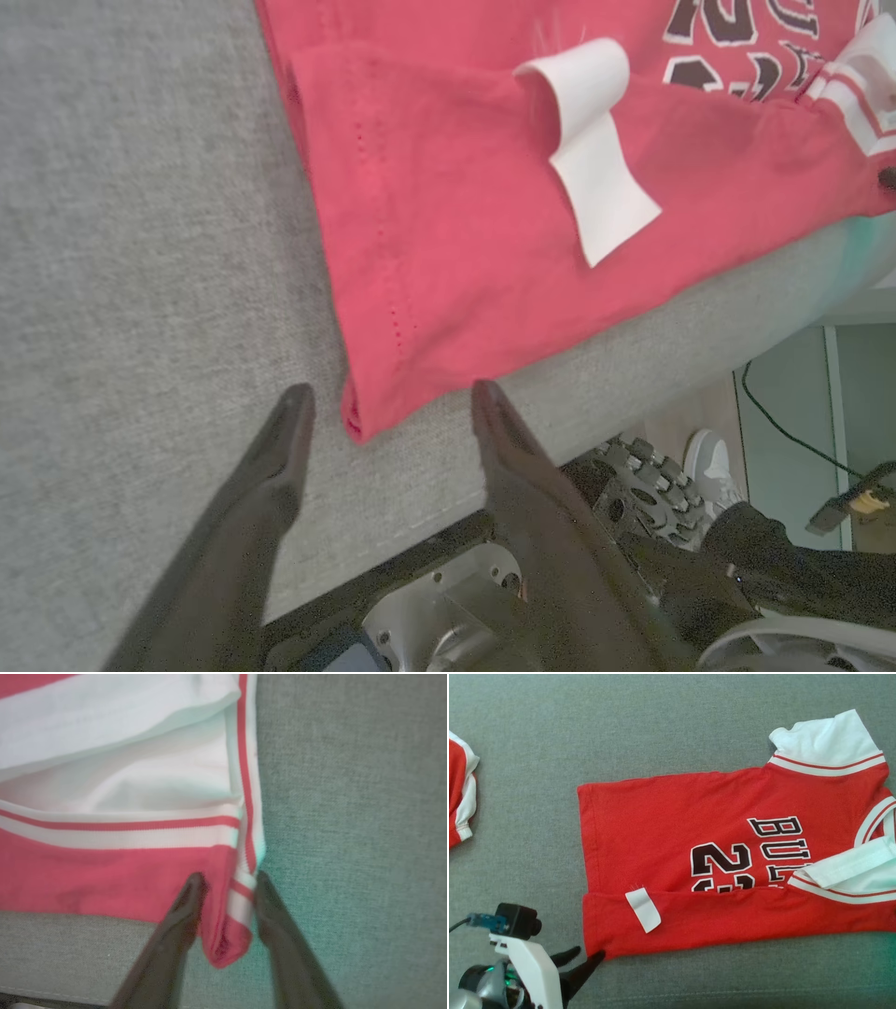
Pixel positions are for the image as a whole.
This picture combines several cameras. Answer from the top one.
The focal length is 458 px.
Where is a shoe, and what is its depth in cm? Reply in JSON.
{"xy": [713, 457], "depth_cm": 76.5}
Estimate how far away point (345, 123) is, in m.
0.092
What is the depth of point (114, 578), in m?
0.100
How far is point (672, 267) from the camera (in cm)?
16.1
